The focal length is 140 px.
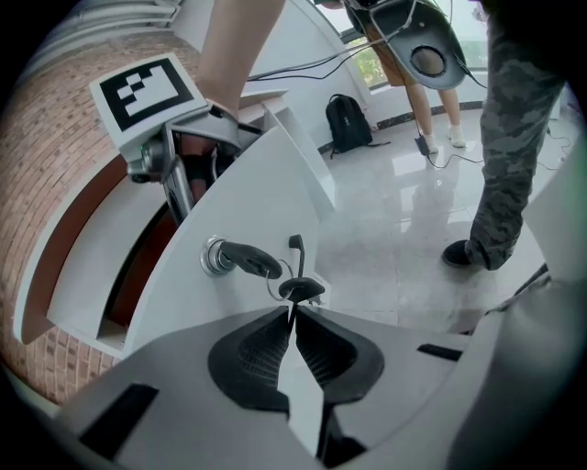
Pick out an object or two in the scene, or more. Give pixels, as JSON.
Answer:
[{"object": "lock", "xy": [212, 255]}, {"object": "small black-headed key", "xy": [300, 290]}]

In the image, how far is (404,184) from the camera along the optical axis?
704 millimetres

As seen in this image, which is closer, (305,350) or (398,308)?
(305,350)

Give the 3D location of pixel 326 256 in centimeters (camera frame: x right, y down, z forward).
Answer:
(18.1, 11.8, 76.7)

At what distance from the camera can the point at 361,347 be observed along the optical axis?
4.9 centimetres

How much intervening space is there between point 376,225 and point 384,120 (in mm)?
1338

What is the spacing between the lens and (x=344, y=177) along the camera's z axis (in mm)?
1060

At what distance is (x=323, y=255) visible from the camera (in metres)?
0.781

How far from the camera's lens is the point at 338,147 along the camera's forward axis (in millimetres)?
1277

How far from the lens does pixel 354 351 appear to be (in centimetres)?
4.9

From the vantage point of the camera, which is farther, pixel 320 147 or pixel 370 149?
pixel 320 147

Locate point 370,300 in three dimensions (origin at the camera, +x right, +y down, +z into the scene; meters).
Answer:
(0.327, 0.280, 0.522)

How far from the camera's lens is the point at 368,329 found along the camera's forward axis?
0.062m

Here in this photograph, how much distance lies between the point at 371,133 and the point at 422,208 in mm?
1158

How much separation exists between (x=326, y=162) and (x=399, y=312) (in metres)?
1.438

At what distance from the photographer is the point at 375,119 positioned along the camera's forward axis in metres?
1.074

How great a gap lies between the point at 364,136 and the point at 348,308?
1.492 m
